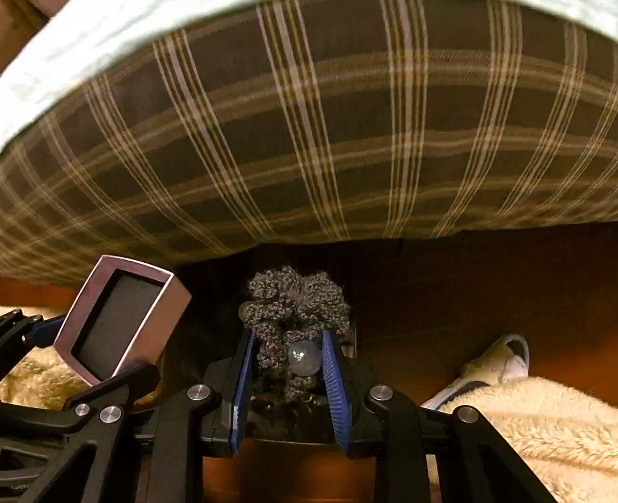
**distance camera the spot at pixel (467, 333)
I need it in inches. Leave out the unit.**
16.1

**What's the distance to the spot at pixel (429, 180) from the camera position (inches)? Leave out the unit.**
5.7

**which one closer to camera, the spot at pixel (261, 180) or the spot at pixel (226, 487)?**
spot at pixel (261, 180)

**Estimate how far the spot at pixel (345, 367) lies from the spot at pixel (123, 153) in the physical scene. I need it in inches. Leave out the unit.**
5.5

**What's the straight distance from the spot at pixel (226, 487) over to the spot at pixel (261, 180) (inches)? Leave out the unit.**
20.4

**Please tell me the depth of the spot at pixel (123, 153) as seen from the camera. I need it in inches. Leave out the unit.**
4.7

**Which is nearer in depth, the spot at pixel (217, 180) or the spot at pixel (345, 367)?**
spot at pixel (345, 367)

